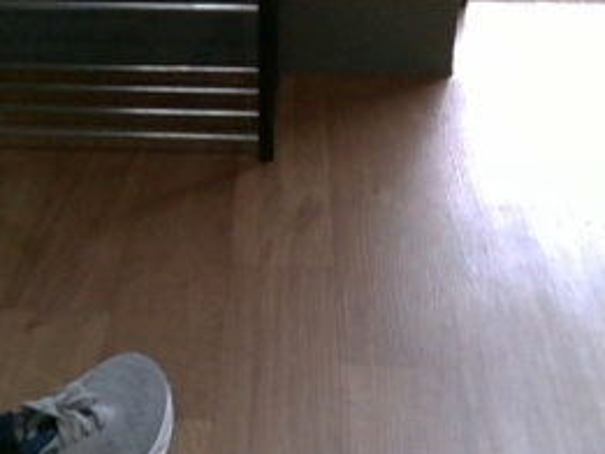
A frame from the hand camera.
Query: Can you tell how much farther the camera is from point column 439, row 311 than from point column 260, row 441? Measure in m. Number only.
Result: 0.14
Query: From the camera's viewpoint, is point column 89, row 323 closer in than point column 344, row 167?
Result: Yes.
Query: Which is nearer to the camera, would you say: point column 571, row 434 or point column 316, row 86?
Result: point column 571, row 434
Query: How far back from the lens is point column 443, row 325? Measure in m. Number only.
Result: 0.85
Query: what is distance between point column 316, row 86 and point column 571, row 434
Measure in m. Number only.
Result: 0.64
